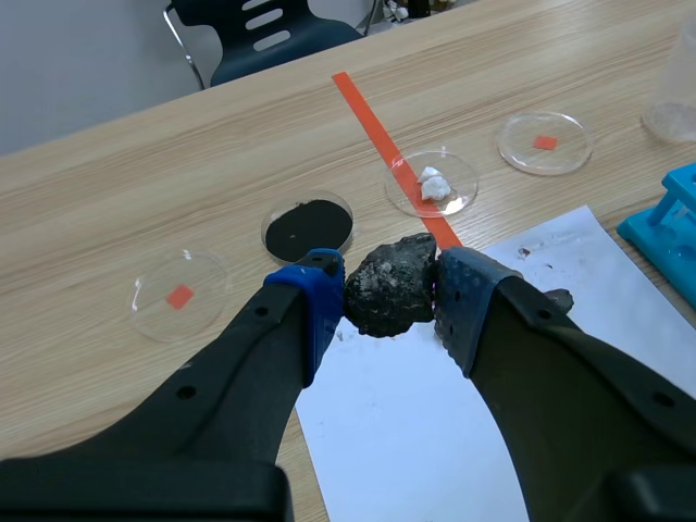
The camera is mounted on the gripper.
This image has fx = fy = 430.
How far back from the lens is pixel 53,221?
It's 18.3 inches away.
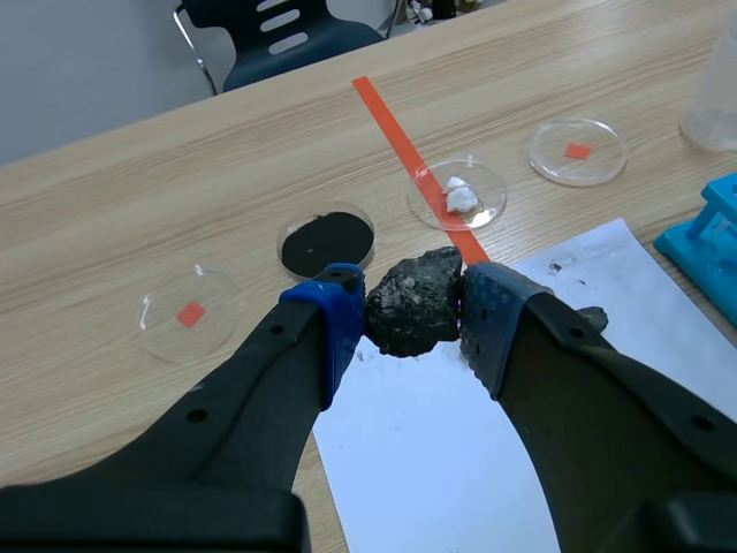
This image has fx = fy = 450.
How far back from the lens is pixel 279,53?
It's 45.8 inches away.
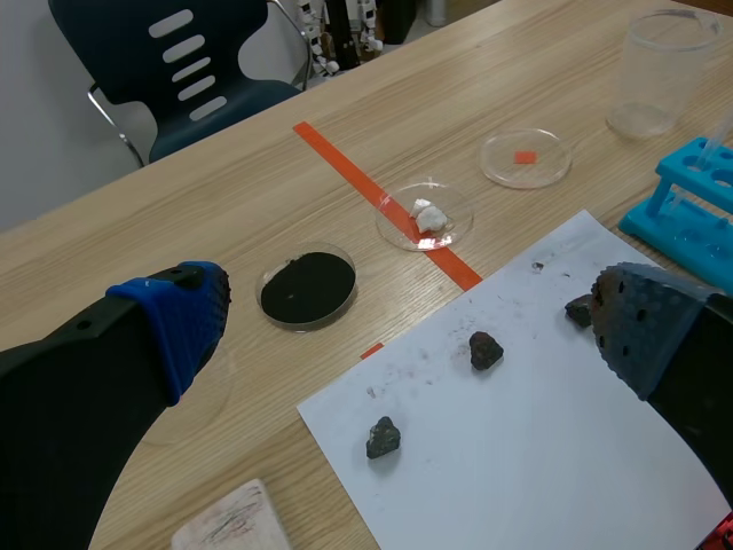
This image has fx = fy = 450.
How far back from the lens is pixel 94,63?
It's 35.5 inches away.
